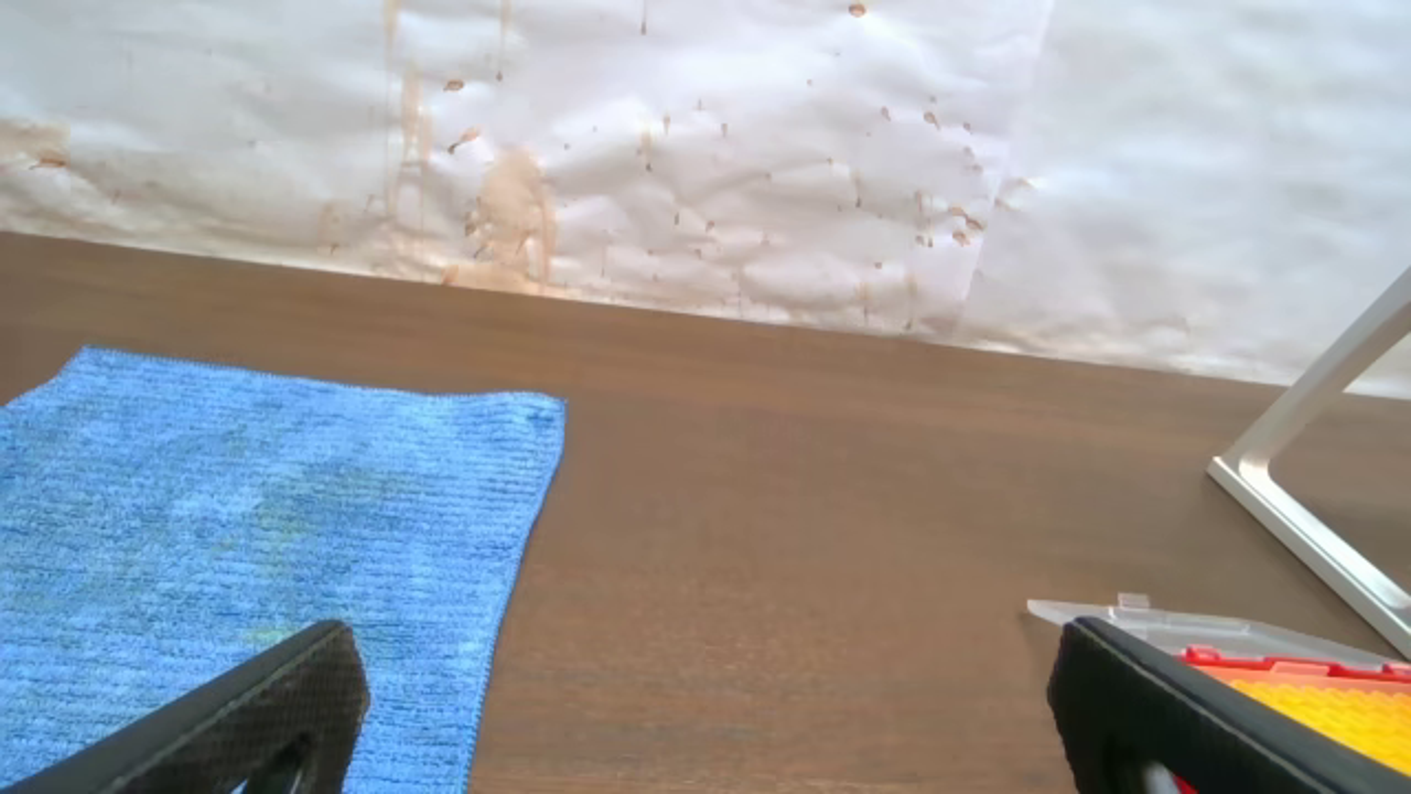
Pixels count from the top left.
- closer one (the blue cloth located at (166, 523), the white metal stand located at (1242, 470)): the blue cloth
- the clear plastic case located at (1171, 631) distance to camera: 34.6 cm
